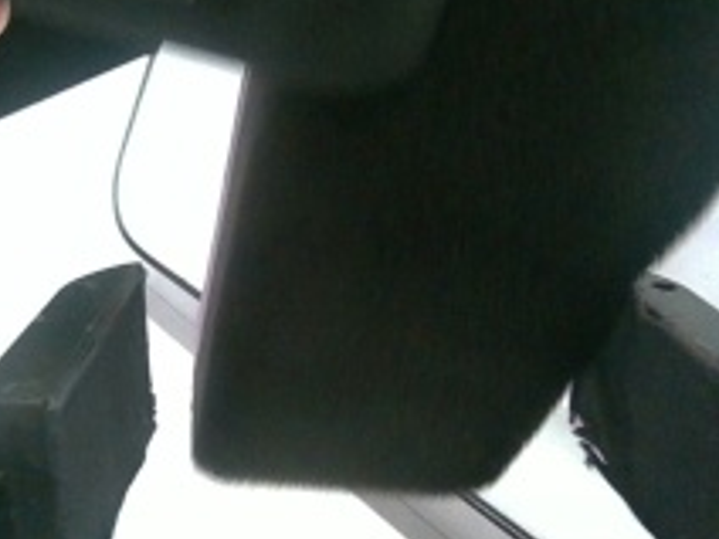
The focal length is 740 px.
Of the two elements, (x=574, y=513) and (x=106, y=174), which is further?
(x=106, y=174)

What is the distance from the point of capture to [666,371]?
0.08m

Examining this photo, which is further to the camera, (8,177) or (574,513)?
(8,177)

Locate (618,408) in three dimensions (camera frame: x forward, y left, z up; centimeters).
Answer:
(9.0, -3.0, -1.6)

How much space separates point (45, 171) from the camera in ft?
1.27

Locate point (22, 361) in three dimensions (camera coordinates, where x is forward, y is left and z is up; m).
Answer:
(0.075, 0.036, -0.010)

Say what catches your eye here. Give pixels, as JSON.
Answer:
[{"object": "dark eraser", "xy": [395, 289]}]

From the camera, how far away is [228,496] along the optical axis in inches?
8.37

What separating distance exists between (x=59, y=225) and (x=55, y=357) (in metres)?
0.29

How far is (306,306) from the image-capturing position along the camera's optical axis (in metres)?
0.09

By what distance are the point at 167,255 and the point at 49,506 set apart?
196mm

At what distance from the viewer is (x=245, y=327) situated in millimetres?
95

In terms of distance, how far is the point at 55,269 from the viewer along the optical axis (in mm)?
315

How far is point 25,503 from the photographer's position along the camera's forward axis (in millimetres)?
69

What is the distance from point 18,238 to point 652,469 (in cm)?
32.2

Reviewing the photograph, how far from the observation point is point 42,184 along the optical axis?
0.38m

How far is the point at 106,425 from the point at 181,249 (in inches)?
7.09
